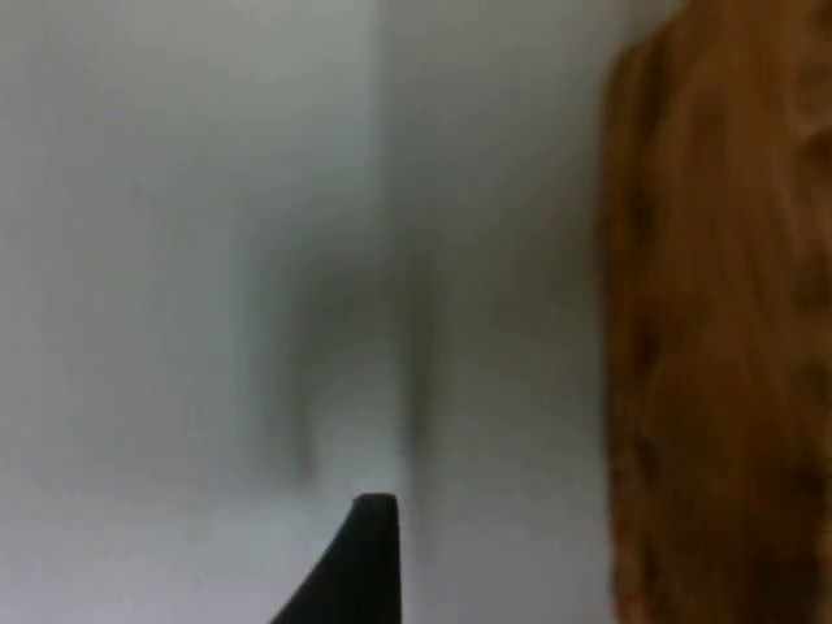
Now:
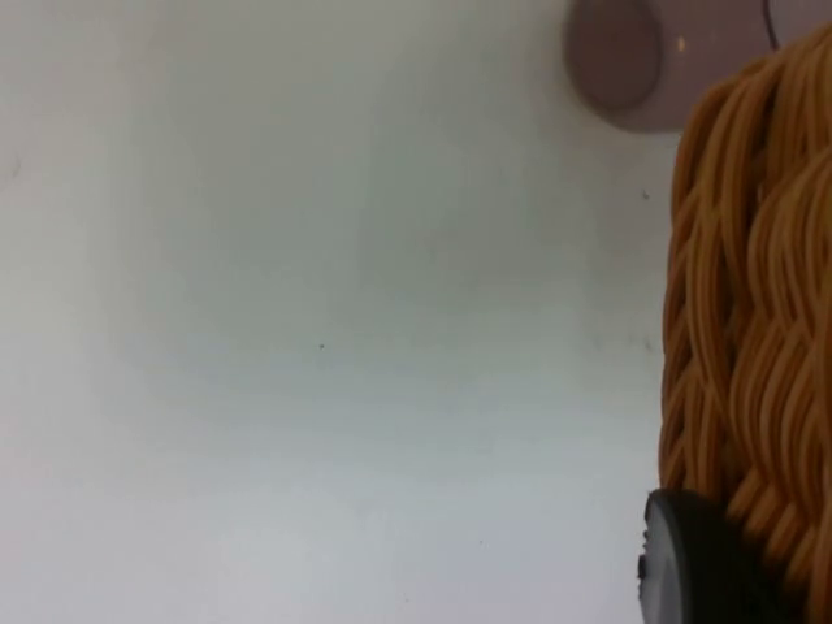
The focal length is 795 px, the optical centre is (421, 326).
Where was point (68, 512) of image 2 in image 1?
out of view
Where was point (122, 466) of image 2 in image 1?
out of view
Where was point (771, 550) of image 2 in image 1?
on the gripper
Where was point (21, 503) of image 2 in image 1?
out of view
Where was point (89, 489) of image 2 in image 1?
out of view
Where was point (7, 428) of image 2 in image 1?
out of view
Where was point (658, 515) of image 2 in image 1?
on the gripper
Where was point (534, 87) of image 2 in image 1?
out of view
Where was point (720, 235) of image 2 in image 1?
moved
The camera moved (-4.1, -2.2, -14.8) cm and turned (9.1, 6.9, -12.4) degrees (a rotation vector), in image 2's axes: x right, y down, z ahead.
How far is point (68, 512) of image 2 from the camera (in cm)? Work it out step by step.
In image 1: out of view, so can't triangulate
Depth ≈ 23.7 cm
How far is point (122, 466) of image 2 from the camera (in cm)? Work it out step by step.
In image 1: out of view, so can't triangulate
Depth ≈ 24.1 cm
